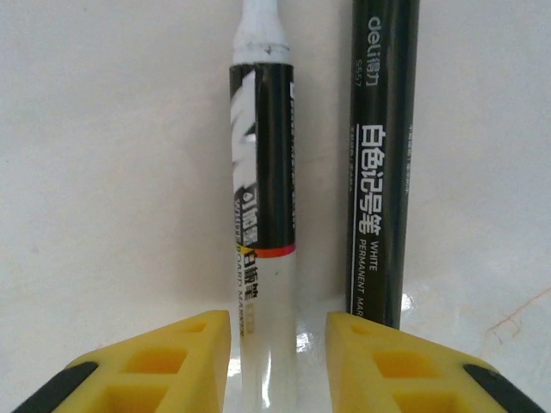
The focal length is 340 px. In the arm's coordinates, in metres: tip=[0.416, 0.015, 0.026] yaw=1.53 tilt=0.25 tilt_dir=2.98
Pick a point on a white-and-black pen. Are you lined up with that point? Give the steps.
White-and-black pen: at (263, 216)
Spot straight below the gripper: (278, 327)
Offset right in the picture ≈ -0.004 m
Offset up in the picture ≈ 0.034 m
Picture right, in the arm's axes = (cos(yaw), sin(yaw)) = (cos(1.53), sin(1.53)) = (0.041, 0.999)
Picture up, in the arm's axes = (-sin(yaw), cos(yaw)) = (-0.999, 0.041)
Move = offset right × picture right + offset up × picture up = -0.004 × (0.041, 0.999) + 0.034 × (-0.999, 0.041) = (-0.034, -0.003) m
Goal = tip + move = (0.416, 0.015) + (-0.034, -0.003) = (0.382, 0.012) m
Distance to move = √((-0.034)² + (-0.003)²) = 0.034 m
Lined up (within 0.02 m)? 0.034 ≥ 0.02, so no
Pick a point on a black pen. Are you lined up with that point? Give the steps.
Black pen: at (384, 172)
Spot straight below the gripper: (278, 327)
Offset right in the picture ≈ 0.024 m
Offset up in the picture ≈ 0.044 m
Picture right, in the arm's axes = (cos(yaw), sin(yaw)) = (cos(1.53), sin(1.53)) = (0.041, 0.999)
Picture up, in the arm's axes = (-sin(yaw), cos(yaw)) = (-0.999, 0.041)
Move = offset right × picture right + offset up × picture up = 0.024 × (0.041, 0.999) + 0.044 × (-0.999, 0.041) = (-0.043, 0.026) m
Goal = tip + move = (0.416, 0.015) + (-0.043, 0.026) = (0.373, 0.041) m
Distance to move = √((-0.043)² + 0.026²) = 0.050 m
Lined up (within 0.02 m)? 0.050 ≥ 0.02, so no
